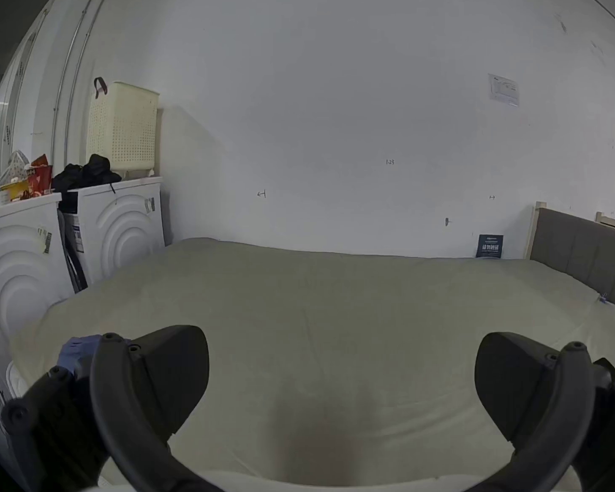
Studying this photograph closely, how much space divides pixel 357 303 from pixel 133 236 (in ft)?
3.546

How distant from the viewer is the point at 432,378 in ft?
1.336

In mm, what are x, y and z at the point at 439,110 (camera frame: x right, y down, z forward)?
(649, -673, 938)

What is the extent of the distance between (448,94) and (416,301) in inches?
40.81

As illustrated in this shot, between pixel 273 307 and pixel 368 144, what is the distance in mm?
856

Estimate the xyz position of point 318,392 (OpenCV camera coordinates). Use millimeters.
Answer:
(12, 279, 407)

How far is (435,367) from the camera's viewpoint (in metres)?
0.437

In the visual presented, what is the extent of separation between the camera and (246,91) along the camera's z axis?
1067 mm

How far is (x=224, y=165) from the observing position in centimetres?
120.5

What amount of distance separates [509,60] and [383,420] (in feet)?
5.736

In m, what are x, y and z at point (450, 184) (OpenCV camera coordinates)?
(0.727, -0.307, 1.040)

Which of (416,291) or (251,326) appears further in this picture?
(416,291)

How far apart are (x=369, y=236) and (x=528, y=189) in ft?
3.334

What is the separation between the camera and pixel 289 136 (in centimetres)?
110.7

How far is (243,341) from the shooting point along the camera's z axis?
0.538m

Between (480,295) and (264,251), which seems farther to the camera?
(264,251)

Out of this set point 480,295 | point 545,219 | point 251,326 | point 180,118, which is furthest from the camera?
point 180,118

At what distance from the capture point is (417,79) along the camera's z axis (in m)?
0.908

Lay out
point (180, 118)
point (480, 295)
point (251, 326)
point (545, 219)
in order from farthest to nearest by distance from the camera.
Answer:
1. point (180, 118)
2. point (545, 219)
3. point (480, 295)
4. point (251, 326)

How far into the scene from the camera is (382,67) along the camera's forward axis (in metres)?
0.922

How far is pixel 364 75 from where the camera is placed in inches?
37.46

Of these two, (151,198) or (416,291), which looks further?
(151,198)

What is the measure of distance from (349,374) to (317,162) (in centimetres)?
95.5
